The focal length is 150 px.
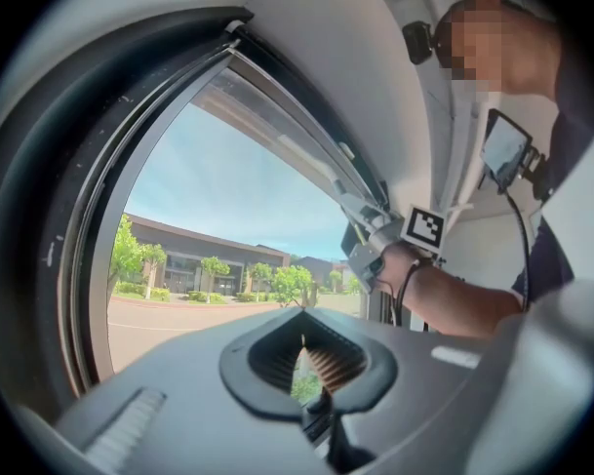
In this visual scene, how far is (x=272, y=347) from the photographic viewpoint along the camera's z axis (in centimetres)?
7.2

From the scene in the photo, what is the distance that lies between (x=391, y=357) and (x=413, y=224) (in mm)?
207

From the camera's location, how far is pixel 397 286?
188 mm

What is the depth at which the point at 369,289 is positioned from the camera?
0.696 ft

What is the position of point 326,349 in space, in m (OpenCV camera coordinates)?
(0.018, 0.070, 0.078)

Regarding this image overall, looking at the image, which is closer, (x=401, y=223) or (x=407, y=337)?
(x=407, y=337)

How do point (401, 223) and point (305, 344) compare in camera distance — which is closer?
point (305, 344)

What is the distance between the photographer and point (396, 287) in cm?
18.8

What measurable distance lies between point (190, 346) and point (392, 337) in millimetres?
100

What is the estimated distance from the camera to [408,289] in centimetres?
17.5

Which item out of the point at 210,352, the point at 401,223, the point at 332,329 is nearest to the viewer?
the point at 210,352

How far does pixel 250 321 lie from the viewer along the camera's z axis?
8.3cm

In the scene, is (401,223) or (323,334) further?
(401,223)

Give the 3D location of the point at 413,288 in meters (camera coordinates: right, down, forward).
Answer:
(0.164, 0.072, 0.171)

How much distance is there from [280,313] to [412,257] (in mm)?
201

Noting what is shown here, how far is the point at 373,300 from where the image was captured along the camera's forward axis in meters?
0.570

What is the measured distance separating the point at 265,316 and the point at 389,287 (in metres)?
0.195

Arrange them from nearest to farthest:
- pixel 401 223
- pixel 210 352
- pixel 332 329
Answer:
pixel 210 352
pixel 332 329
pixel 401 223

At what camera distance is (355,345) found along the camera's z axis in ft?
0.196

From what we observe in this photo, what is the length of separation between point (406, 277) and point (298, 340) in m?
0.177

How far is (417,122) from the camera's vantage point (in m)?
0.344

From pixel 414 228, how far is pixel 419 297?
0.101 metres

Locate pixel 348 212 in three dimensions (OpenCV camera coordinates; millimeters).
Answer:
(101, -50, 278)
